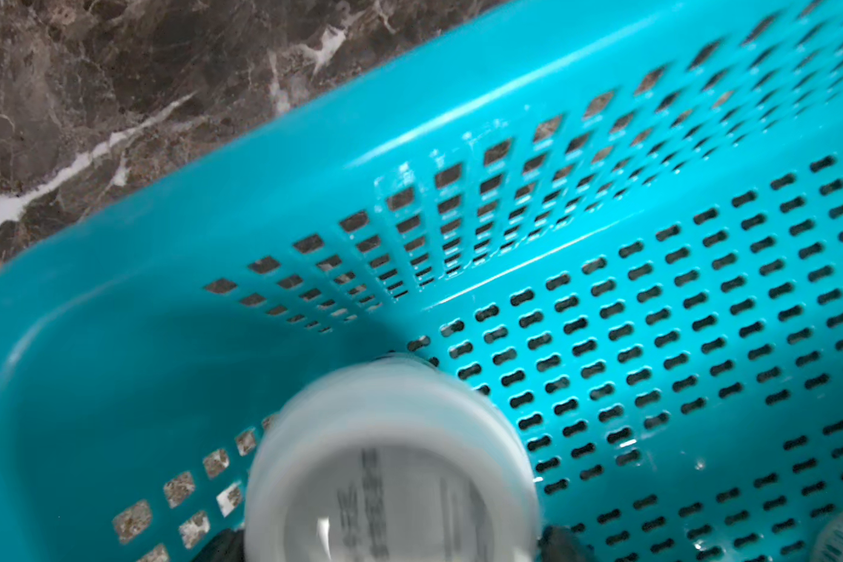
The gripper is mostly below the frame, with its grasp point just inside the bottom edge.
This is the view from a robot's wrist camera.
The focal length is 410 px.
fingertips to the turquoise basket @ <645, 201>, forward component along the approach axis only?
9.0 cm
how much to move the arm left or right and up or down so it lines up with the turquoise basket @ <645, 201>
9.3 cm right, 5.5 cm up
